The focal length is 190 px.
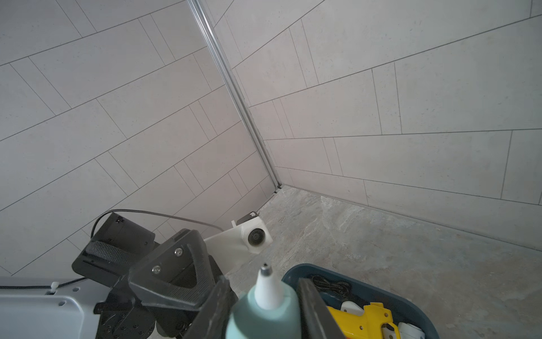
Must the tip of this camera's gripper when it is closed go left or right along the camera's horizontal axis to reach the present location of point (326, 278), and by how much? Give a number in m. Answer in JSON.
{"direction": "right", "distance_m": 0.127}

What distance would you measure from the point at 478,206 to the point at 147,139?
2.700ft

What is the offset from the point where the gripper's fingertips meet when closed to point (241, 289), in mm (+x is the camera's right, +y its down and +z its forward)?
(-58, 228, 425)

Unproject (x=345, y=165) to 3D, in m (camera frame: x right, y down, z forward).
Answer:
(0.228, -0.035, 0.525)

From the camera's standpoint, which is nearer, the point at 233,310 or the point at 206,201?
the point at 233,310

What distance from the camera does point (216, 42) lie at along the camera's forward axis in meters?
0.650

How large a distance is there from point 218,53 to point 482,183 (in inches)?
29.77

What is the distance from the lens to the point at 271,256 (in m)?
0.559

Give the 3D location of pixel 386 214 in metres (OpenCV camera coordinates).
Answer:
(0.311, 0.083, 0.478)

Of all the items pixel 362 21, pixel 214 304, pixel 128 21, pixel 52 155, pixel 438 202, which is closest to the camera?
pixel 214 304

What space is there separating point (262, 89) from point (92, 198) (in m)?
0.592

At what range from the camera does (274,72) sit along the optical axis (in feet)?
1.744

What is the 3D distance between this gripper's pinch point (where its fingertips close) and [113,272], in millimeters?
171

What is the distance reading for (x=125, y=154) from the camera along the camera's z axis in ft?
1.915

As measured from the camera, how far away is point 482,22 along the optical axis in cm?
23.8

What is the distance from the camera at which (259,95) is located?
2.075 feet

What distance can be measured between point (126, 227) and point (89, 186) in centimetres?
51.3

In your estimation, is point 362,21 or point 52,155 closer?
point 362,21

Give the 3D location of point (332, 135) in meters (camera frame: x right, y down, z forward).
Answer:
(0.183, -0.108, 0.500)

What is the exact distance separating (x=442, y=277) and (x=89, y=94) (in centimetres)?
90.3

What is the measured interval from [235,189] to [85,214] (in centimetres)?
47.1

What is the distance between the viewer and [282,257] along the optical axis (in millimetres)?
539

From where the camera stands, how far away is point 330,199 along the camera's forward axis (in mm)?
615

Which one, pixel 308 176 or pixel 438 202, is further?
pixel 308 176

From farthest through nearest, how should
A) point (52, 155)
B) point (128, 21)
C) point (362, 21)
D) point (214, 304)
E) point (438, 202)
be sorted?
point (128, 21), point (52, 155), point (438, 202), point (362, 21), point (214, 304)

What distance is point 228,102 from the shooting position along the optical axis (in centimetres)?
73.5

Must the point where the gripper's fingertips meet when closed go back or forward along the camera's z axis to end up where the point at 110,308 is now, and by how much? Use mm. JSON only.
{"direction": "forward", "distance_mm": 103}
